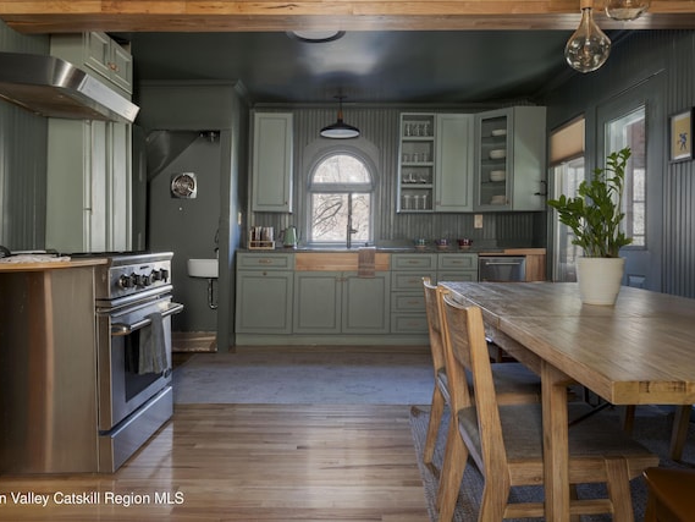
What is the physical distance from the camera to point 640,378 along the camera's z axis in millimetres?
838

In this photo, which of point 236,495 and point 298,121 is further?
point 298,121

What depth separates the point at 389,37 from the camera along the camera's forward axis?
148 inches

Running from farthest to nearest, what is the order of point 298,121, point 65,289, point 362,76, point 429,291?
point 298,121, point 362,76, point 65,289, point 429,291

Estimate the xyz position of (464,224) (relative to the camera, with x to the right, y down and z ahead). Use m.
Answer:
(1.33, -0.42, 5.53)

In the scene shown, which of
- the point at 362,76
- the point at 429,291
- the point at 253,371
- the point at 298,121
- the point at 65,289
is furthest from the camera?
the point at 298,121

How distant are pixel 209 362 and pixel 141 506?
7.92ft

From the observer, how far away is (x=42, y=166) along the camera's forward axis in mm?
2991

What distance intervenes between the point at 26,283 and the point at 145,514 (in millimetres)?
1070

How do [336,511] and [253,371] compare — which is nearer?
[336,511]

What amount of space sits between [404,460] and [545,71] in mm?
3845

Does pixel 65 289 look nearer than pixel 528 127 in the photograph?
Yes

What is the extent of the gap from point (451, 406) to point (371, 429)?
114 centimetres

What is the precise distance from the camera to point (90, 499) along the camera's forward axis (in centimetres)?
192

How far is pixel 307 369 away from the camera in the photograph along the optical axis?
398 centimetres

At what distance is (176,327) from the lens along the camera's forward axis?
16.5 feet

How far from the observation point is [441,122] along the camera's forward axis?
5168 millimetres

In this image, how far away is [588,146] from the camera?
13.7ft

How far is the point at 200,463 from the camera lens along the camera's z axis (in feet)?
7.24

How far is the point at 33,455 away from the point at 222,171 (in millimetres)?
3128

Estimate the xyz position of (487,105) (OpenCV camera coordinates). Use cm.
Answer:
(157, -174, 547)

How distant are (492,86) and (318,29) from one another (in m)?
2.60

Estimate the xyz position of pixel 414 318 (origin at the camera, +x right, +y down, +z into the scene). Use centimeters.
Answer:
(68, 58, 495)
